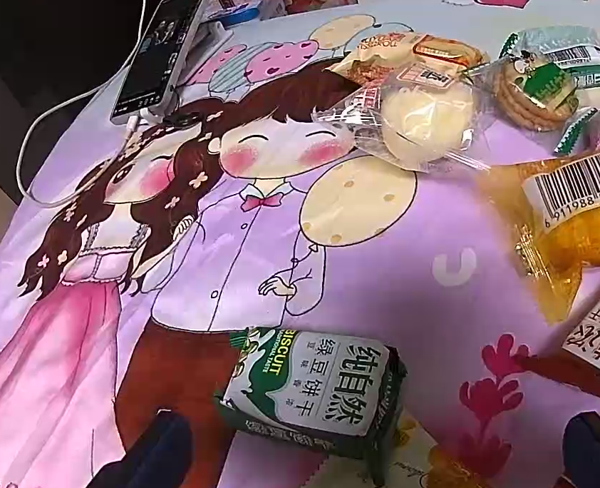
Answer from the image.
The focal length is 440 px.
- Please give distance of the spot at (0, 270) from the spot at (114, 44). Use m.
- ~0.347 metres.
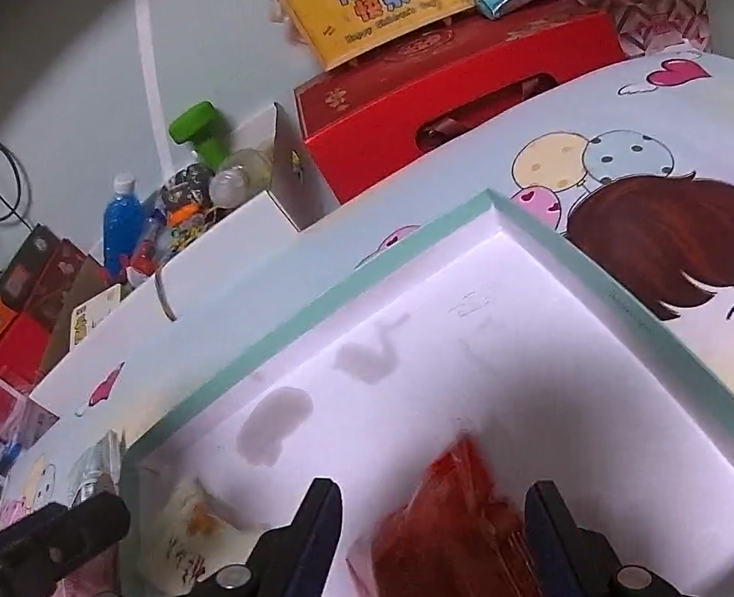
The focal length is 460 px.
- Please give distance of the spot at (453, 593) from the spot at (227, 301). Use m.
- ~0.311 metres.
